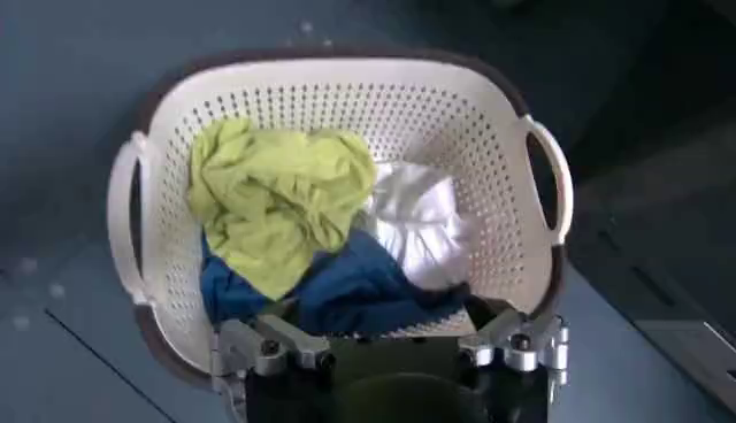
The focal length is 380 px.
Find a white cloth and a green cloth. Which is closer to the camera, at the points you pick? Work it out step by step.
White cloth: pixel (415, 223), depth ~ 47.8 cm
Green cloth: pixel (282, 183), depth ~ 43.3 cm
Comparison: 43.3 < 47.8
Answer: green cloth
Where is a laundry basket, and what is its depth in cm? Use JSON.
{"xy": [438, 114], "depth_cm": 47.7}
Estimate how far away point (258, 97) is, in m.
0.420
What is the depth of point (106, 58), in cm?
60.5
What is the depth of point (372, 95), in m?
0.447
